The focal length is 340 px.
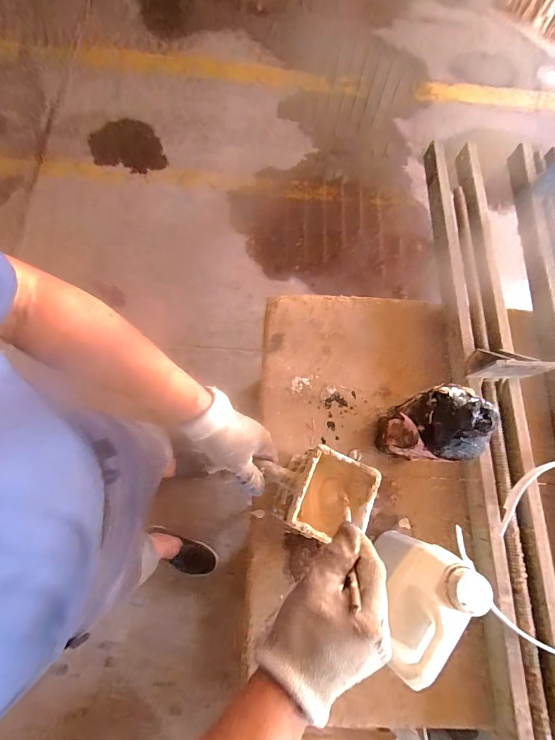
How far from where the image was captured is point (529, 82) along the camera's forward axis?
192.1 cm

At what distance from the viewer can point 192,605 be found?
1.194 metres

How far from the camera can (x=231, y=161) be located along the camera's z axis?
72.15 inches

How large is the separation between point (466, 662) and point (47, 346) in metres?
0.772

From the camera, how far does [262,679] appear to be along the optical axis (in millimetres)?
269

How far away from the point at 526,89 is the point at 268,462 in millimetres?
2537

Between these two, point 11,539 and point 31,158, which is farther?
point 31,158

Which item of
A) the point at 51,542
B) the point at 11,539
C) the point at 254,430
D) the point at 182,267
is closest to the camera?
the point at 11,539

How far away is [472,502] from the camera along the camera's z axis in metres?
0.598

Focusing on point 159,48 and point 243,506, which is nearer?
point 243,506

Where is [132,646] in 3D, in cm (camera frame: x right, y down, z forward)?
(-47.8, 91.1, 113.2)

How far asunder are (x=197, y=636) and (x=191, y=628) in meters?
0.033

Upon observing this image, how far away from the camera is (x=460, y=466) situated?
2.103 feet

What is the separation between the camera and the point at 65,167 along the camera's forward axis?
5.416ft

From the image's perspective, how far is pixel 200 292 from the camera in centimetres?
151.5

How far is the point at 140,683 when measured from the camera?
3.592ft

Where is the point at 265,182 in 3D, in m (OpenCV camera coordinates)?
(-0.062, -0.965, 1.767)

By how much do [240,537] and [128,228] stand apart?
1425mm

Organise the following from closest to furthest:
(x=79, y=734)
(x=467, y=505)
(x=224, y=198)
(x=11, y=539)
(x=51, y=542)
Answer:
(x=11, y=539) → (x=51, y=542) → (x=467, y=505) → (x=79, y=734) → (x=224, y=198)

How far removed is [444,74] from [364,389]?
249.0 centimetres

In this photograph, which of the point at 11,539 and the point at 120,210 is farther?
the point at 120,210

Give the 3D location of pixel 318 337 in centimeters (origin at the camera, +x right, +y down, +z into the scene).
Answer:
(8.4, -6.6, 70.8)

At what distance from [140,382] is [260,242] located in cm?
139.3
